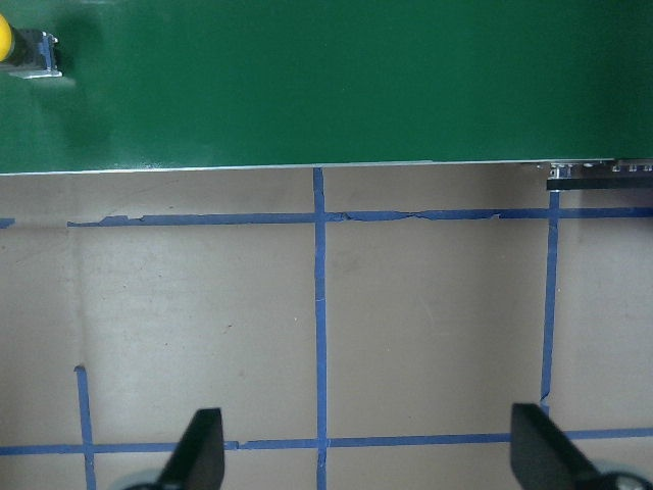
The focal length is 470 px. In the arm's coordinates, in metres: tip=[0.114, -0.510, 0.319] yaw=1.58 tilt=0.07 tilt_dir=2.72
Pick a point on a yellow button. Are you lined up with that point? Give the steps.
Yellow button: at (5, 31)
Where the gripper would land: (332, 284)
Offset right in the picture ≈ -0.228 m
Offset up in the picture ≈ 0.202 m
Picture right, in the arm's axes = (cos(yaw), sin(yaw)) = (cos(1.58), sin(1.58)) = (-0.009, 1.000)
Picture up, in the arm's axes = (-sin(yaw), cos(yaw)) = (-1.000, -0.009)
Move = offset right * picture right + offset up * picture up = -0.228 * (-0.009, 1.000) + 0.202 * (-1.000, -0.009) = (-0.200, -0.230) m
Goal = tip + move = (0.114, -0.510) + (-0.200, -0.230) = (-0.086, -0.740) m
Length of the move = sqrt((-0.200)^2 + (-0.230)^2) = 0.305 m
Lined up (within 0.02 m)? 0.305 >= 0.02, so no
